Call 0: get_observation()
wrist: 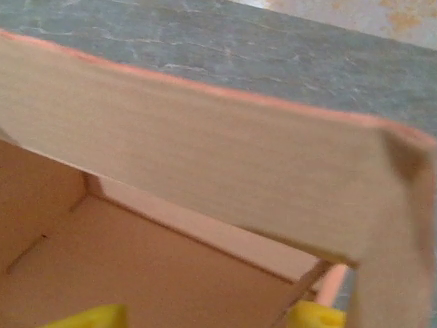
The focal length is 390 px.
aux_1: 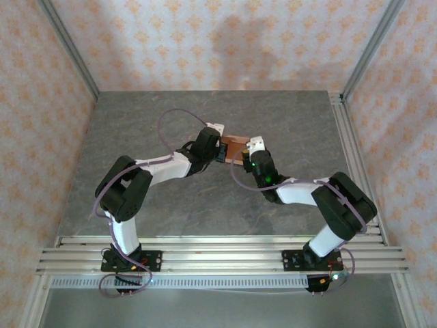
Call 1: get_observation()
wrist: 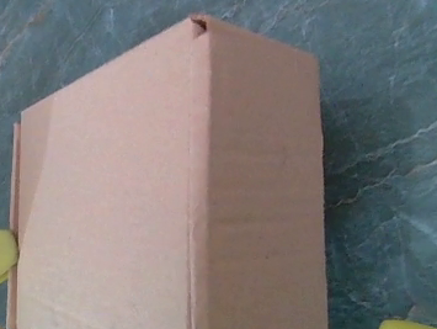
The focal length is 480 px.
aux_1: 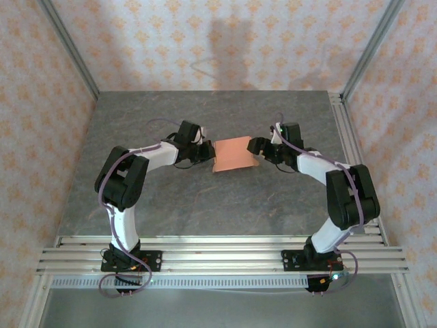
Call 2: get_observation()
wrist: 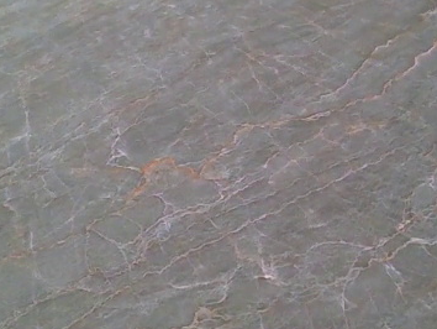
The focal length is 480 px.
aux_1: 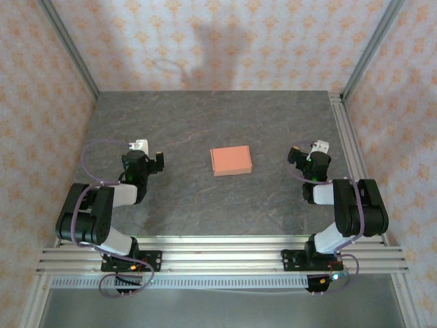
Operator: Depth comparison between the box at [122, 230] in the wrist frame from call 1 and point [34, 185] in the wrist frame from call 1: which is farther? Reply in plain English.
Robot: Between point [34, 185] in the wrist frame from call 1 and the box at [122, 230] in the wrist frame from call 1, the one that lies farther from the camera is point [34, 185] in the wrist frame from call 1.
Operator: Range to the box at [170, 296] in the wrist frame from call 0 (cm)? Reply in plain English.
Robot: The distance between the lens and the box at [170, 296] in the wrist frame from call 0 is 18.8 centimetres.
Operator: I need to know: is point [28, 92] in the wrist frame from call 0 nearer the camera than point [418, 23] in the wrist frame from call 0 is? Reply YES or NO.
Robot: YES
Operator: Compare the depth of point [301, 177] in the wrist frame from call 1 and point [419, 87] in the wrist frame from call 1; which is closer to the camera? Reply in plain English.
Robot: Point [301, 177] in the wrist frame from call 1 and point [419, 87] in the wrist frame from call 1 differ in depth, and the closer of them is point [301, 177] in the wrist frame from call 1.
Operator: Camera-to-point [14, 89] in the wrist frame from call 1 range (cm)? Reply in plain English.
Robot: From the lens, point [14, 89] in the wrist frame from call 1 is about 31.0 centimetres away.
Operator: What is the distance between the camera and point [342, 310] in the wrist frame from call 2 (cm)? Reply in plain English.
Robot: Seen from the camera, point [342, 310] in the wrist frame from call 2 lies at a depth of 16.4 centimetres.
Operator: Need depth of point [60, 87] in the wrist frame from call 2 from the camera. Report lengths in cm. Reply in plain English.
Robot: In camera coordinates, point [60, 87] in the wrist frame from call 2 has a depth of 29.2 centimetres.
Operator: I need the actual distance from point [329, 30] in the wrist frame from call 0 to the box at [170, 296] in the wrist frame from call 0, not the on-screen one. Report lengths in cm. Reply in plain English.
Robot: The distance separating point [329, 30] in the wrist frame from call 0 and the box at [170, 296] in the wrist frame from call 0 is roughly 35.2 centimetres.
